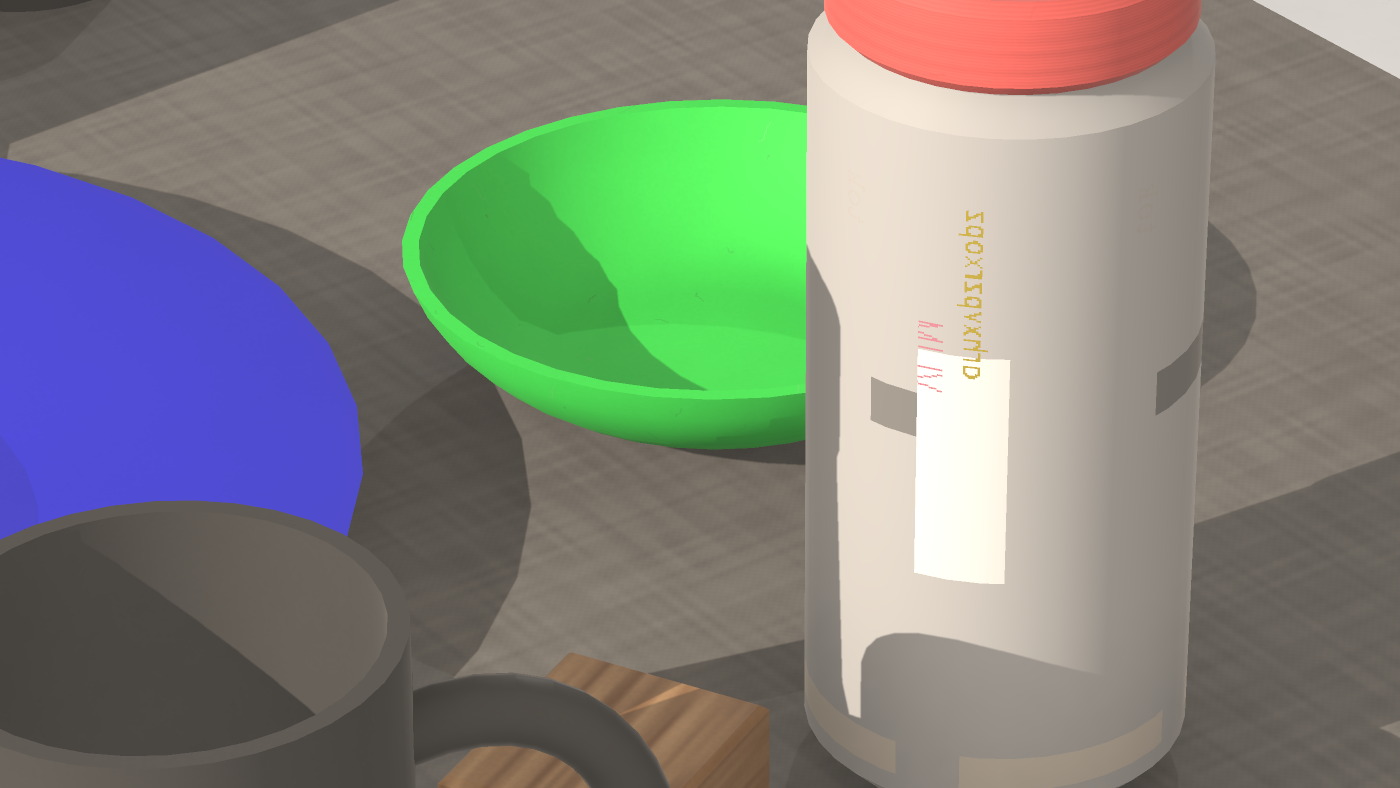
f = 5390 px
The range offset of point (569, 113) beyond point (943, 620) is 23.7 cm.
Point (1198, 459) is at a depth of 94.4 cm.
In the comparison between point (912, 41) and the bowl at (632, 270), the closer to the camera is point (912, 41).
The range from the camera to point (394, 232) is 101.9 cm.
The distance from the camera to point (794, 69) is 107.8 cm.
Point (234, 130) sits 105.6 cm from the camera.
